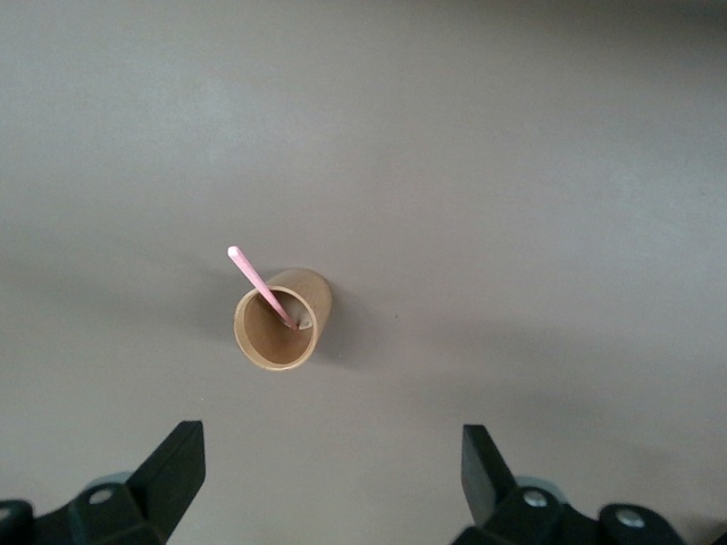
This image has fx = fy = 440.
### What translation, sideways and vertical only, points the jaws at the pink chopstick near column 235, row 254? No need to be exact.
Shift it 9 cm left and 5 cm up.

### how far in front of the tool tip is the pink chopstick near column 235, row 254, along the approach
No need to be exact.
17 cm or so.

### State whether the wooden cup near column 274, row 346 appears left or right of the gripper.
Should be left.

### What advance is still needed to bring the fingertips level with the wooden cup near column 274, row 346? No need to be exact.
29 cm more.

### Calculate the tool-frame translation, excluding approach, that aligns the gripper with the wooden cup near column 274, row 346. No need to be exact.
Shift 8 cm left and 5 cm down.

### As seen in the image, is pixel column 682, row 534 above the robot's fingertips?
No.

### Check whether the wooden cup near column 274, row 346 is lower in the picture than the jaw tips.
No.

